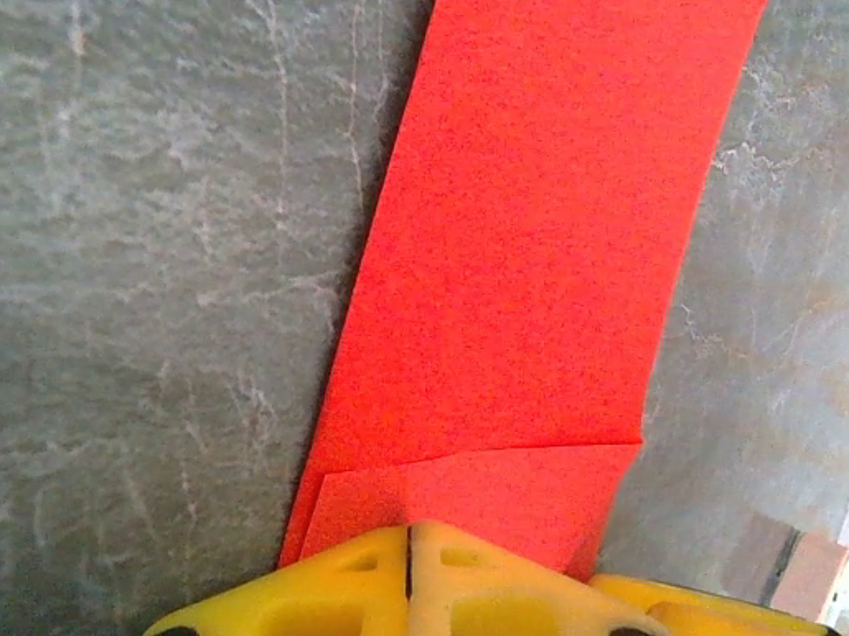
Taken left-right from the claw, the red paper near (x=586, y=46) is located 2.5 cm right.
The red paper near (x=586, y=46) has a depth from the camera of 9.7 cm.
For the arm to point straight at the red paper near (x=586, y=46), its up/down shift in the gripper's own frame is 6.7 cm up.
